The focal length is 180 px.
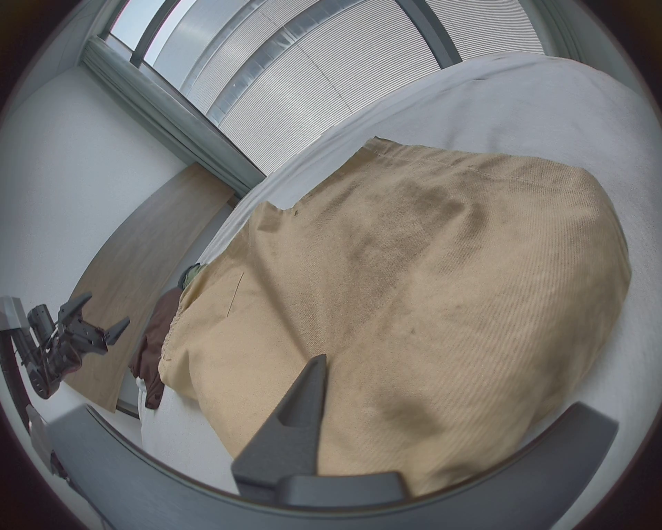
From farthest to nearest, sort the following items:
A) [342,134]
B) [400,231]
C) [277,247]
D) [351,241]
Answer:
[342,134], [277,247], [351,241], [400,231]

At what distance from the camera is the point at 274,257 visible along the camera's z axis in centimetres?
18.5

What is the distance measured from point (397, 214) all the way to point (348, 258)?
0.050m

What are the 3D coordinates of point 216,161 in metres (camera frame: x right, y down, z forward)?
(-0.783, -0.711, 0.995)

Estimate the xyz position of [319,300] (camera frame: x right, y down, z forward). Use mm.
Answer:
(-8, 26, 134)

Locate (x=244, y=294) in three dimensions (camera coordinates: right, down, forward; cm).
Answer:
(-10.8, 3.8, 21.1)

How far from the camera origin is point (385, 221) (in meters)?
0.131

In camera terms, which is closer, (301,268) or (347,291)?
(347,291)

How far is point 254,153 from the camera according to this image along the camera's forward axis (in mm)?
1075

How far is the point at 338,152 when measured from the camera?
31.7cm

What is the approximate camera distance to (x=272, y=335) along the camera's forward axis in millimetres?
146

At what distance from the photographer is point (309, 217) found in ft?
0.698

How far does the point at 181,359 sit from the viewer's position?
0.165 meters

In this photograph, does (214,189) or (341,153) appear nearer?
(341,153)

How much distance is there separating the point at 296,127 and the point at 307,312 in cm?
121.1

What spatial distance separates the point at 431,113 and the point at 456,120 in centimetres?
7.8

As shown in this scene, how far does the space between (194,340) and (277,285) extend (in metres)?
0.152

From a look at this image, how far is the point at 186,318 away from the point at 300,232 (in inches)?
8.75

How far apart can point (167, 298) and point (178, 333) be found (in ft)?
1.031

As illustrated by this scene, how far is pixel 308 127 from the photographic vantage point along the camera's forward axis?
3.046 ft

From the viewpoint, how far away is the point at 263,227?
9.29 inches

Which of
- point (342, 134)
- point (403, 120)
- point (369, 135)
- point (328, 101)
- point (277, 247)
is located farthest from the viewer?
point (328, 101)

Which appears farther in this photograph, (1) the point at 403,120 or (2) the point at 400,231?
(1) the point at 403,120
